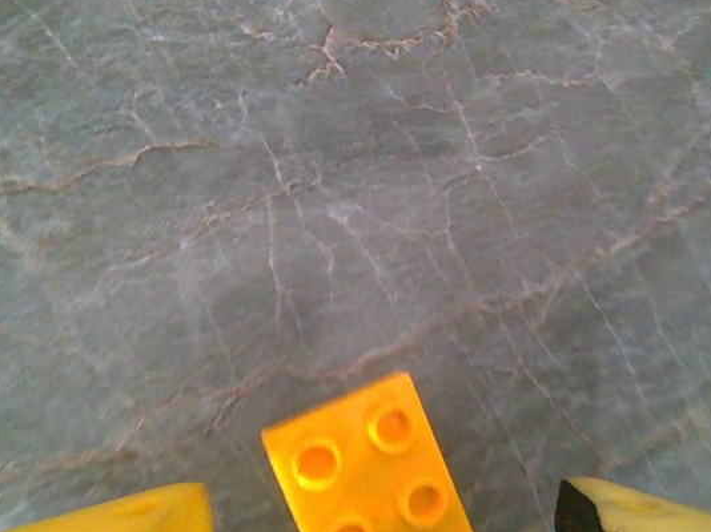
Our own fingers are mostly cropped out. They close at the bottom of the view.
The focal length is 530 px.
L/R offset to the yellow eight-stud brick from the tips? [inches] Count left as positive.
0.1
